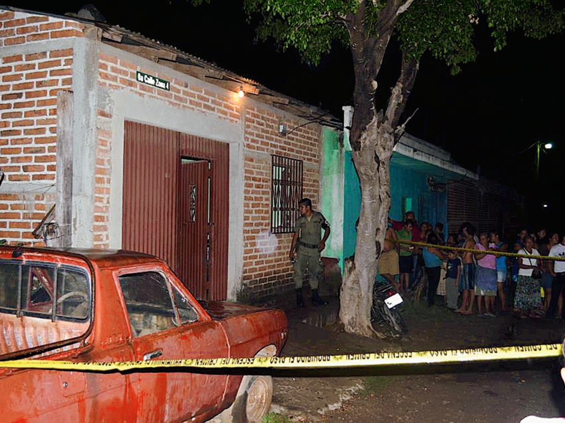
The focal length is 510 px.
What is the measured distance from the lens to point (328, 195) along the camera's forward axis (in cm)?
1194

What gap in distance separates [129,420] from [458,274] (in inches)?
329

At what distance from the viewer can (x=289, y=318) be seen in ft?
28.7

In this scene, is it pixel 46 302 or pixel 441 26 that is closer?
pixel 46 302

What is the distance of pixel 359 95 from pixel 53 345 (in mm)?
5708

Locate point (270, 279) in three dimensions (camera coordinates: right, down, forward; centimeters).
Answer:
(-24, 135, 997)

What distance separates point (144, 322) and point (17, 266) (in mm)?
959

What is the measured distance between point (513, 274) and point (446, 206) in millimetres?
7691

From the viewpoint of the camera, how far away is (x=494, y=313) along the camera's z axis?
34.0 feet

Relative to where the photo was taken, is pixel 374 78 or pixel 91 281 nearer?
pixel 91 281

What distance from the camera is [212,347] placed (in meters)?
3.96

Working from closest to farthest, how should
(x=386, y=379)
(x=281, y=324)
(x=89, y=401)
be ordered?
(x=89, y=401) < (x=281, y=324) < (x=386, y=379)

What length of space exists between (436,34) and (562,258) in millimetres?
4454

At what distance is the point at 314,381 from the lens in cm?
609

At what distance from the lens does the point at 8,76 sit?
20.3ft

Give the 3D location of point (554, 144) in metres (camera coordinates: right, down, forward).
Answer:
(19.29, -4.75, 36.24)

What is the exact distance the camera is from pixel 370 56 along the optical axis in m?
7.31

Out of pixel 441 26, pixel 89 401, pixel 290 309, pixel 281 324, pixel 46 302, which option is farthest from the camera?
pixel 290 309

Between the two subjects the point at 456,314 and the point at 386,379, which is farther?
the point at 456,314

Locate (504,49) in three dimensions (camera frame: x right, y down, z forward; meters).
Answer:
(8.32, -6.07, 19.10)

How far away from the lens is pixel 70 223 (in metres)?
5.76

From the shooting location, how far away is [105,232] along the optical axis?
6142 millimetres

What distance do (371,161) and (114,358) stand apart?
210 inches
